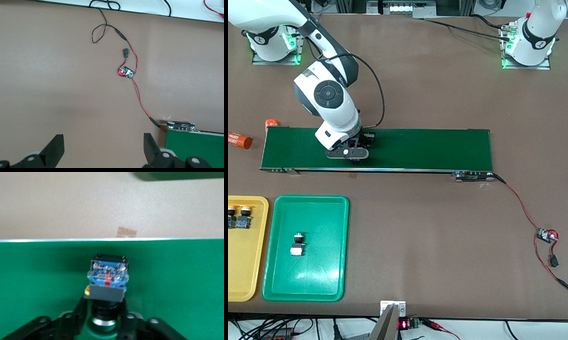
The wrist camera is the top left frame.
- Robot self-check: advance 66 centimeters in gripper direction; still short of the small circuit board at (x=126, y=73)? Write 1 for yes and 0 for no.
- 0
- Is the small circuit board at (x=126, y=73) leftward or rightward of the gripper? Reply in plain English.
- The small circuit board at (x=126, y=73)? right.
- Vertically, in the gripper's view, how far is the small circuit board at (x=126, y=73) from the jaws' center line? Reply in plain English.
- Move 7.8 centimeters up.
